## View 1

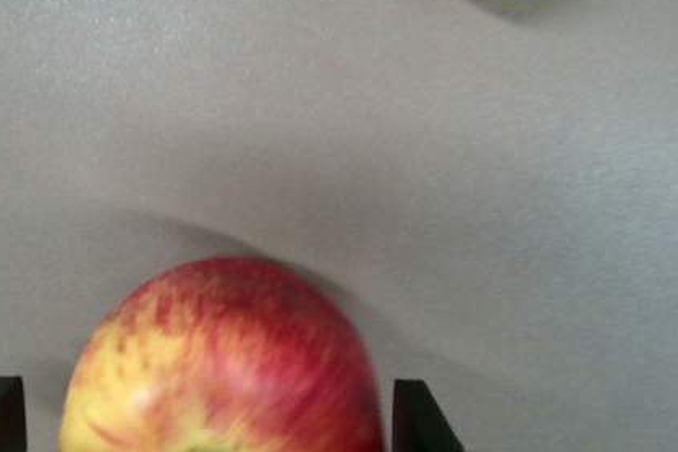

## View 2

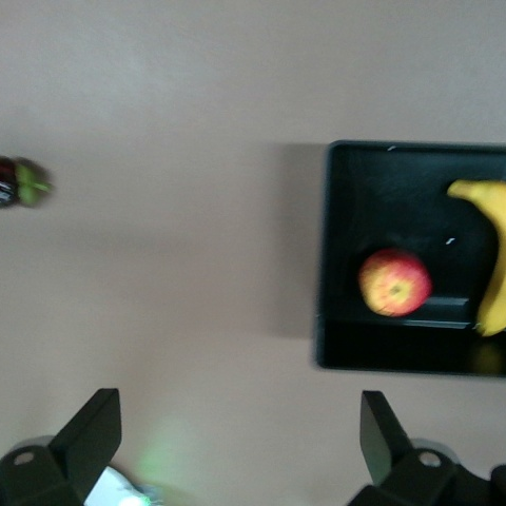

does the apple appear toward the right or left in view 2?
Right
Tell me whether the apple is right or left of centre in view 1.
Left
